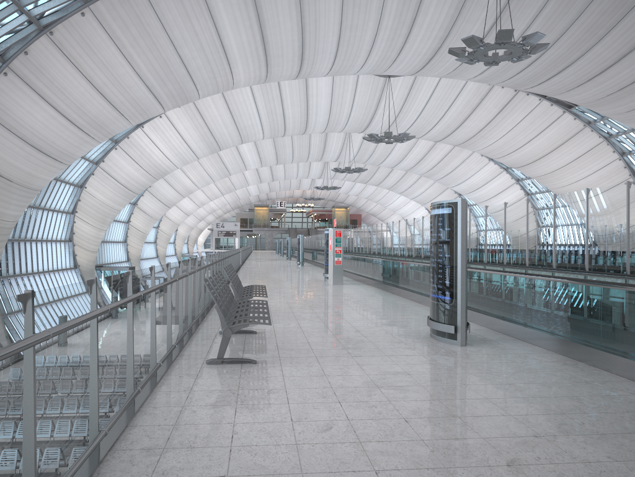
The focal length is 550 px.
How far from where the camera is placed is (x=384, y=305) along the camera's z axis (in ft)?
38.6

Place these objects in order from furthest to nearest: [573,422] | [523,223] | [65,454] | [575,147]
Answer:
[575,147], [523,223], [573,422], [65,454]

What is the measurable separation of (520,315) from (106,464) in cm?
612

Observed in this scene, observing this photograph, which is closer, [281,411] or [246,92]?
[281,411]

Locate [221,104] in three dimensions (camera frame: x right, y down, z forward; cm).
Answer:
(-748, -1037, 4266)

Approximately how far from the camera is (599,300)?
235 inches

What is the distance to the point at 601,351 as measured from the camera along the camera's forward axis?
576 centimetres

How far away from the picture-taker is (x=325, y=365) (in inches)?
230

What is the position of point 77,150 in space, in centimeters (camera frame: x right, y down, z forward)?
(-1306, -478, 2996)

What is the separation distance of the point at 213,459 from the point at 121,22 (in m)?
24.7

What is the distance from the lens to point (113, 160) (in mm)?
43006

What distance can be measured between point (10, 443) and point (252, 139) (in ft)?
159

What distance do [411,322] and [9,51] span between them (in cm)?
2227

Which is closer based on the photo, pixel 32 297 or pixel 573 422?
pixel 32 297

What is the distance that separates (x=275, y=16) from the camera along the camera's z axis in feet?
85.7

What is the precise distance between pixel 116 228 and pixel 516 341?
184 ft

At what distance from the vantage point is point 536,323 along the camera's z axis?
24.0 ft

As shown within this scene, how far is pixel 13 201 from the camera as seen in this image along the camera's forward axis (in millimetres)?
28841

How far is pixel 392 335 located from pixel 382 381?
2.65 metres

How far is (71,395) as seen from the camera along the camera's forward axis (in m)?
3.03

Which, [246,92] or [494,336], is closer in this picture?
[494,336]

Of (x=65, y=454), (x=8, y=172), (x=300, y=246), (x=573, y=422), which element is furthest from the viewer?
(x=300, y=246)

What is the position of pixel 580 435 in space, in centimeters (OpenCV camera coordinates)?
(179, 134, 375)
